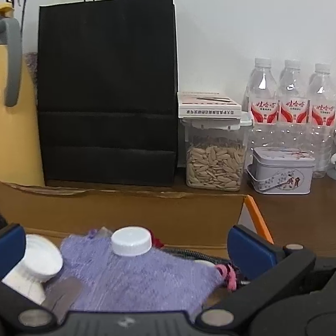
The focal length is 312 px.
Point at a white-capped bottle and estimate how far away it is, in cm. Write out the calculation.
Location: (131, 240)
Endpoints: (111, 244), (151, 239)
Size in pixels = √((151 - 111)² + (244 - 239)²) = 40 px
Real size ≈ 2.9 cm
Distance from the camera = focal length × real size / size in pixels = 312 × 2.9 / 40 = 22.6 cm
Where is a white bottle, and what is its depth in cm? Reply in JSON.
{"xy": [38, 265], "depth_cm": 22.8}
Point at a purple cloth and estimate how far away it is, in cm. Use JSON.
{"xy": [135, 278], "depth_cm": 18.6}
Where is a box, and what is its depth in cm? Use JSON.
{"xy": [118, 212], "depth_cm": 35.0}
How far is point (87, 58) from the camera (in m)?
0.519
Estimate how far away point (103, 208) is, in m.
0.353
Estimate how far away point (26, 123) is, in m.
0.457
